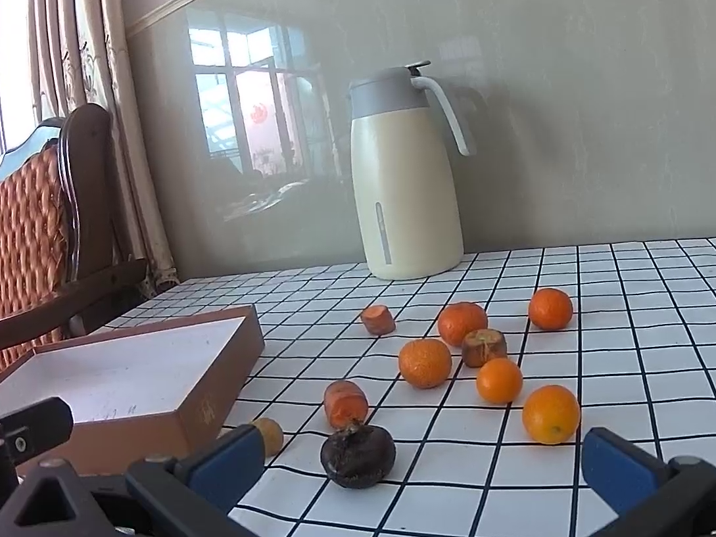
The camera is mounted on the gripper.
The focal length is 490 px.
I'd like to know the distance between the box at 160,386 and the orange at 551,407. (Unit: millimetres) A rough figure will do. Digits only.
371

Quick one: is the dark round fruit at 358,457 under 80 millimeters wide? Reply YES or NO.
YES

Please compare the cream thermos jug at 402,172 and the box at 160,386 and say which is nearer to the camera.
box

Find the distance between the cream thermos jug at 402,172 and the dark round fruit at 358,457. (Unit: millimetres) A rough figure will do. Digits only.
410

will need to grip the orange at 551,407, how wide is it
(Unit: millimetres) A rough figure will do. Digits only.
33

